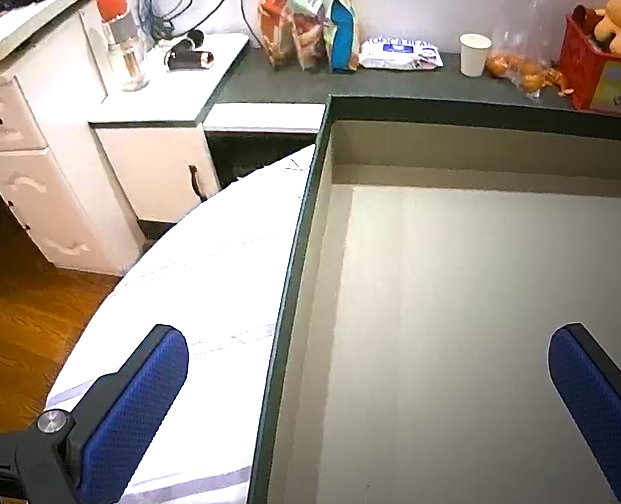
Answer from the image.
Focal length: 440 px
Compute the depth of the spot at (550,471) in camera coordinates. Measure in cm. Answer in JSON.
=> {"estimate_cm": 15.9}
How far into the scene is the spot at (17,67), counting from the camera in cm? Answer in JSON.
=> {"estimate_cm": 64.9}
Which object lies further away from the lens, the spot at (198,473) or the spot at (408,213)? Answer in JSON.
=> {"estimate": "spot at (408,213)"}
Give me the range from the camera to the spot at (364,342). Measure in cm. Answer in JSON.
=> {"estimate_cm": 21.4}
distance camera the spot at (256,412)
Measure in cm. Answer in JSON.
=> {"estimate_cm": 19.9}
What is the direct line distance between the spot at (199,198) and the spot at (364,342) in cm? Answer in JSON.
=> {"estimate_cm": 91.3}
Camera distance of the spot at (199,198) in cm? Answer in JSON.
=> {"estimate_cm": 105.7}
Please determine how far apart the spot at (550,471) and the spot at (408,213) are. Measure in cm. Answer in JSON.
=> {"estimate_cm": 16.9}
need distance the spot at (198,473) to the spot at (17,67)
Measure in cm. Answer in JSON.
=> {"estimate_cm": 82.9}
